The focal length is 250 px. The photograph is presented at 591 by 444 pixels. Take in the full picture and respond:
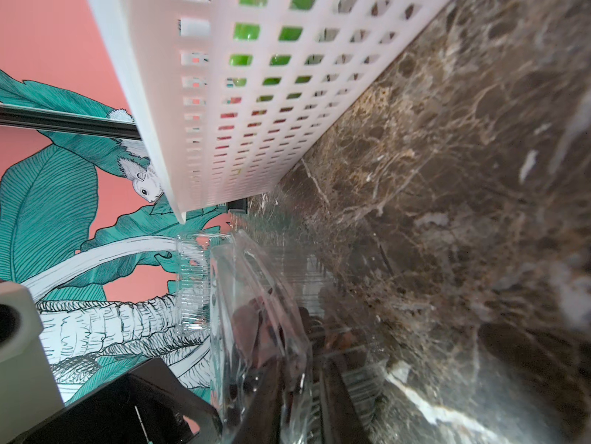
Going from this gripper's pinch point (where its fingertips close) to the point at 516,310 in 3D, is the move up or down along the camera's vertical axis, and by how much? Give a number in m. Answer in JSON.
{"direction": "up", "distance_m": 0.028}

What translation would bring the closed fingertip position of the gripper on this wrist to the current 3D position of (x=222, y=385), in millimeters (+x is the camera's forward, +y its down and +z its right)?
(25, 21, -37)

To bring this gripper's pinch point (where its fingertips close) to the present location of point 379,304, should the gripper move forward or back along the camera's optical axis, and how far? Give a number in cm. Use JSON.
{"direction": "forward", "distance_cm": 3.7}

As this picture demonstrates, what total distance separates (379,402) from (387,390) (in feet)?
0.035

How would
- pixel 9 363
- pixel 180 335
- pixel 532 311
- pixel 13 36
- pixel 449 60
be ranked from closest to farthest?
pixel 532 311 < pixel 449 60 < pixel 9 363 < pixel 13 36 < pixel 180 335

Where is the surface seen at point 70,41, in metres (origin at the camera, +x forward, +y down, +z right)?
(0.440, -0.290, -0.389)

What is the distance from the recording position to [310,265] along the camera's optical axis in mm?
211

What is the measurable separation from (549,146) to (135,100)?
115mm

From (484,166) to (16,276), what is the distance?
0.880 meters

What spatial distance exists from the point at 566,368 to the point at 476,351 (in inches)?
0.93

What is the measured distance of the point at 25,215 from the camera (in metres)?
0.603

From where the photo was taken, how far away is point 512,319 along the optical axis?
2.96 inches

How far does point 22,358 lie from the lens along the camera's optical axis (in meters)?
0.127

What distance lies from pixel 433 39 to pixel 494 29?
0.97 inches

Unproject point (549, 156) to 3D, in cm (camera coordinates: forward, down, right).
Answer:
(6.8, -1.7, 7.0)

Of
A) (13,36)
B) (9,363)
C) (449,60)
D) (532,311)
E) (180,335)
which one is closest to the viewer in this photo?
(532,311)

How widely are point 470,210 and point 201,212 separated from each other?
2.441ft

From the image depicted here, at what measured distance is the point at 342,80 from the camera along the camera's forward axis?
0.114m

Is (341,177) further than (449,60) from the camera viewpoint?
Yes

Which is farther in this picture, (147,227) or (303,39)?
(147,227)

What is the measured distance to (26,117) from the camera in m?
0.617

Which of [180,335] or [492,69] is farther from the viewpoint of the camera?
[180,335]

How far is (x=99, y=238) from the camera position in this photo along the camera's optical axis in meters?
0.649

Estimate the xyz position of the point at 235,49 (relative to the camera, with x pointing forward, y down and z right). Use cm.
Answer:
(7.7, -4.9, -1.8)

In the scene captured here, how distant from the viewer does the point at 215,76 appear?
8.5 cm

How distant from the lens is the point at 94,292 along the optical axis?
627 mm

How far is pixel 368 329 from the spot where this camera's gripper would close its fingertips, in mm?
61
